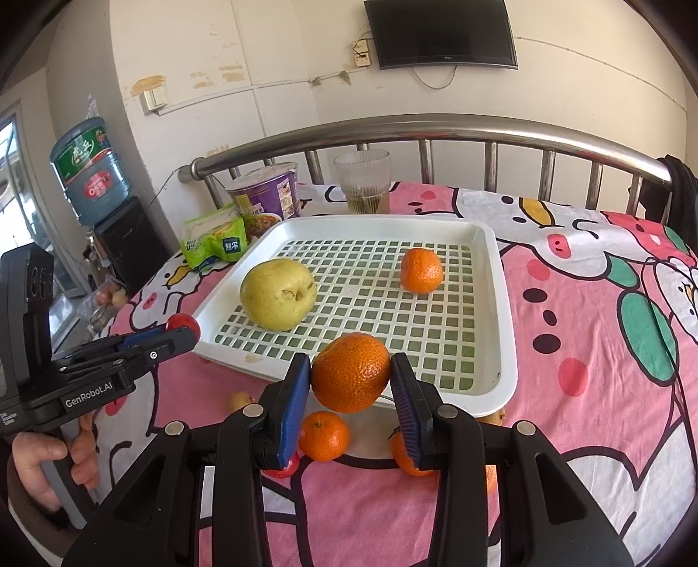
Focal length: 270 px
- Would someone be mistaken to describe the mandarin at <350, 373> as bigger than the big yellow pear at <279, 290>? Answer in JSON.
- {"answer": "yes"}
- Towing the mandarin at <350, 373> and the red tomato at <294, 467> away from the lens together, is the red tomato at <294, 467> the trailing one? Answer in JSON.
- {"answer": "no"}
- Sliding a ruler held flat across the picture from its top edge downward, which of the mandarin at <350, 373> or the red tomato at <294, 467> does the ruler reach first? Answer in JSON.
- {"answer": "the mandarin"}
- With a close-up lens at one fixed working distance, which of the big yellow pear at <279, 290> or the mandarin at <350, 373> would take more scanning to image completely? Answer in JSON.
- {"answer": "the big yellow pear"}
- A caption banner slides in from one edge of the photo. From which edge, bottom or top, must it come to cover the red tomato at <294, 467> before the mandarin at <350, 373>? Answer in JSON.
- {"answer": "bottom"}
